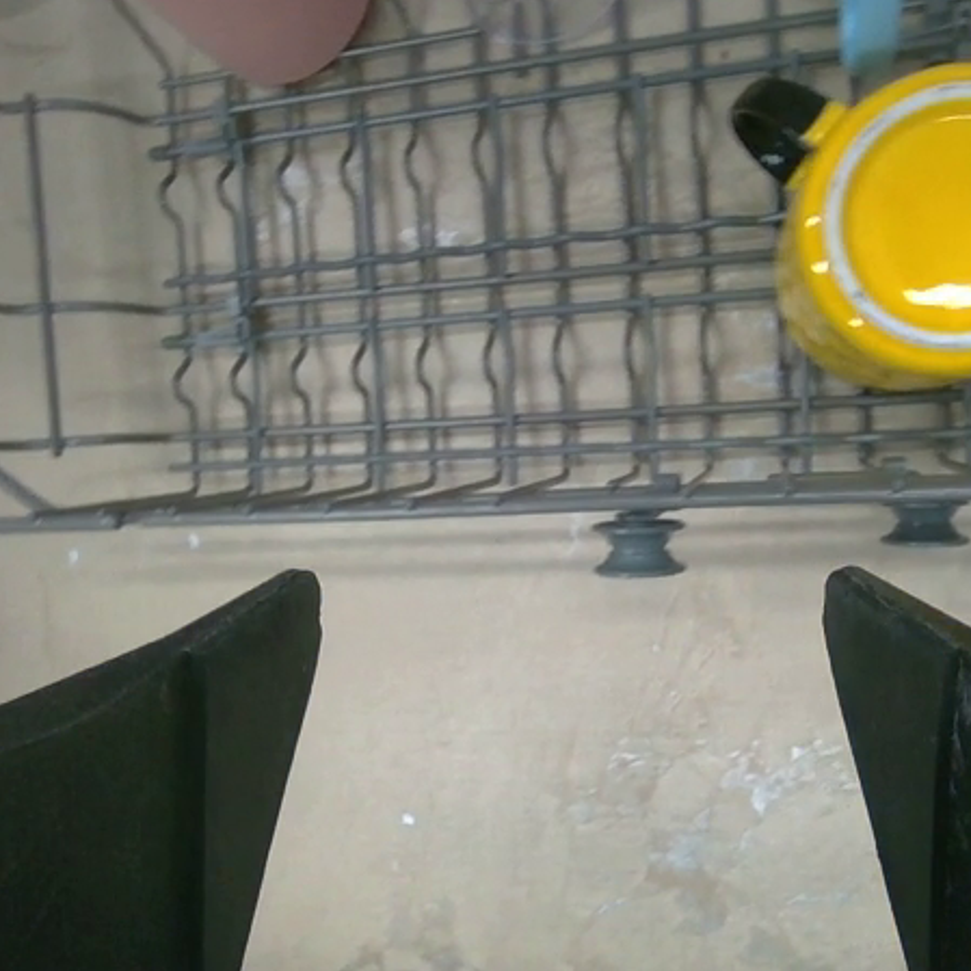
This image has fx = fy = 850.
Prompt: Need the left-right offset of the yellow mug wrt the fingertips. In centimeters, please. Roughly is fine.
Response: right: 10

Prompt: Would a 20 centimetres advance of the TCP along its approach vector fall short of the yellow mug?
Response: no

